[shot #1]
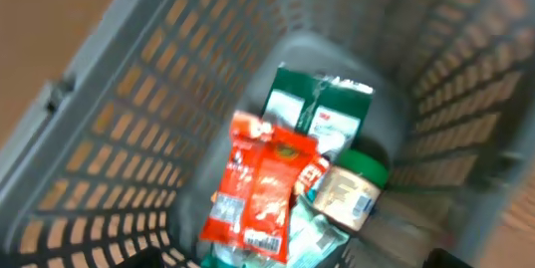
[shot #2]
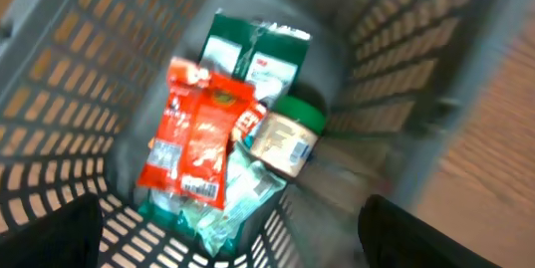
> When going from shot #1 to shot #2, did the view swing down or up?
Down
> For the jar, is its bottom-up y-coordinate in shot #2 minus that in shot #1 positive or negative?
Positive
